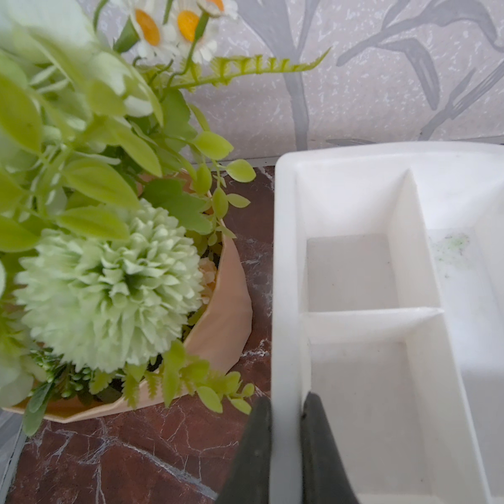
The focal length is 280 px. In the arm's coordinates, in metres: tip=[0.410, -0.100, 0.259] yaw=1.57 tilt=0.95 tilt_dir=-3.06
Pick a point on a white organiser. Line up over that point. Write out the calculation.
White organiser: at (284, 262)
Spot straight below the gripper: (289, 410)
Gap right in the picture ≈ 0.000 m
Gap up in the picture ≈ 0.046 m
Picture right, in the arm's axes = (cos(yaw), sin(yaw)) = (cos(1.57), sin(1.57)) = (0.001, 1.000)
Picture up, in the arm's axes = (-sin(yaw), cos(yaw)) = (-1.000, 0.001)
Move = gap right × picture right + gap up × picture up = 0.000 × (0.001, 1.000) + 0.046 × (-1.000, 0.001) = (-0.046, 0.000) m
Goal = tip + move = (0.410, -0.100) + (-0.046, 0.000) = (0.364, -0.100) m
Length of the move = √((-0.046)² + 0.000²) = 0.046 m
Lined up already (within 0.02 m)? 0.046 ≥ 0.02, so no
